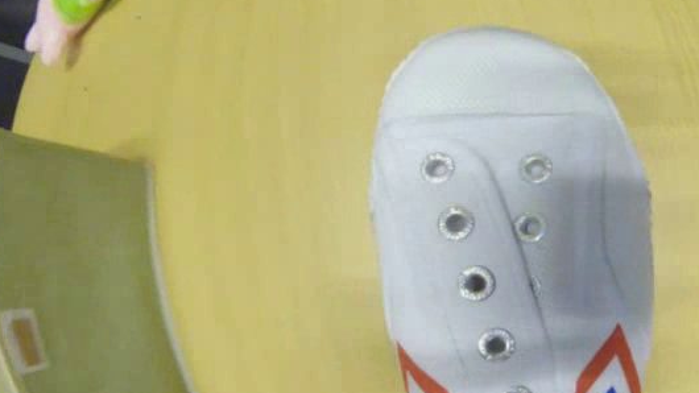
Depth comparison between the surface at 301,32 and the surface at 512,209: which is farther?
surface at 301,32
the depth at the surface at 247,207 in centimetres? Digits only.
29.8
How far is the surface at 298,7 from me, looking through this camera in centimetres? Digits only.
32.2
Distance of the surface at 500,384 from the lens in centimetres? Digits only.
8.5
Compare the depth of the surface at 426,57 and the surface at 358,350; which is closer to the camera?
surface at 426,57
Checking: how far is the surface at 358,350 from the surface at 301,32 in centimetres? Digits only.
25.9
